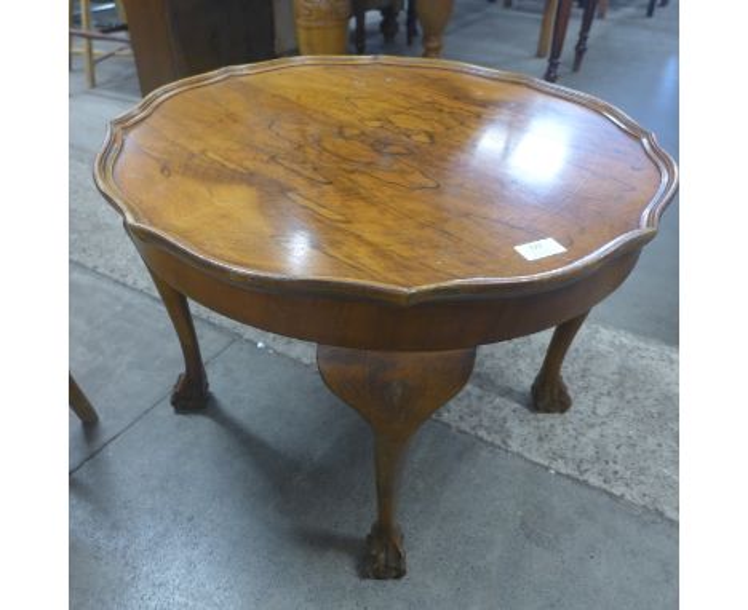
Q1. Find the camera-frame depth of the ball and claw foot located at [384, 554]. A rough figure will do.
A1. Approximately 109cm.

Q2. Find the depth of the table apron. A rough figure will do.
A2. Approximately 83cm.

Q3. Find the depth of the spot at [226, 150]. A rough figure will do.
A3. Approximately 105cm.

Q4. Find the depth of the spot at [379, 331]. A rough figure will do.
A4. Approximately 85cm.

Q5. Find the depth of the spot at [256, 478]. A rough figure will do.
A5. Approximately 124cm.

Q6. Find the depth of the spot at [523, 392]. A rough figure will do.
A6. Approximately 140cm.

